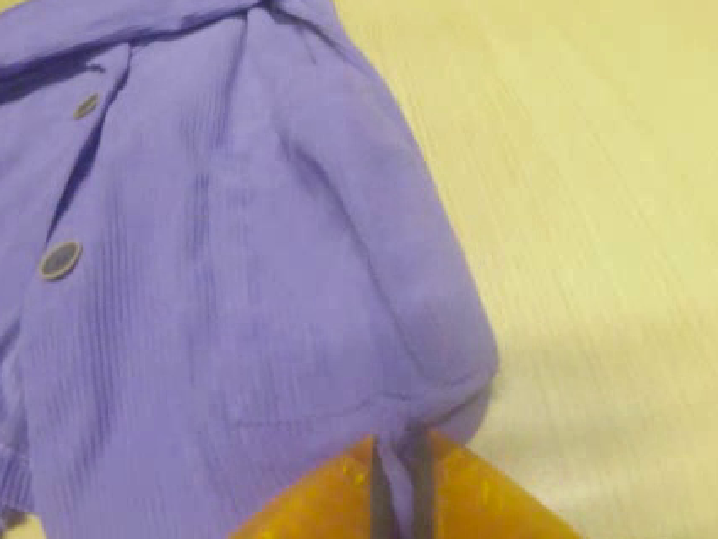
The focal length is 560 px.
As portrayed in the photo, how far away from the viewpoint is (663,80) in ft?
0.729

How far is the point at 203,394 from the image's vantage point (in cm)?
17.1

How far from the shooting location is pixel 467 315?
16.7 centimetres

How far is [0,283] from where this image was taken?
0.684 feet

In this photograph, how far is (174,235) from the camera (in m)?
0.209

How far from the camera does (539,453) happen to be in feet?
0.484

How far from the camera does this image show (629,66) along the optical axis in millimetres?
232

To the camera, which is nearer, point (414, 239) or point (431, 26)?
point (414, 239)

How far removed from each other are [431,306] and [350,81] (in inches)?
5.32

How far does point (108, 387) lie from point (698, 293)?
211 millimetres

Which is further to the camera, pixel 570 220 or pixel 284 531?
pixel 570 220

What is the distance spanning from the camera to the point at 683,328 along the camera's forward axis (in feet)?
0.517

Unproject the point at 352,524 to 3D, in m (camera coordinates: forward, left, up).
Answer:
(0.105, 0.002, -0.063)

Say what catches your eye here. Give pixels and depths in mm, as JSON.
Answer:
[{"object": "cardigan", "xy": [195, 269], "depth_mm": 200}]

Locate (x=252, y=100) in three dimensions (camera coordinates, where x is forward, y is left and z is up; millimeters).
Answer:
(255, 55, 95)

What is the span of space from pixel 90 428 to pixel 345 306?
0.104m

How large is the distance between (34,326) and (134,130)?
0.123 metres

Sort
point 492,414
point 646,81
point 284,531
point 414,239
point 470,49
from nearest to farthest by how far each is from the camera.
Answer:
point 284,531
point 492,414
point 414,239
point 646,81
point 470,49
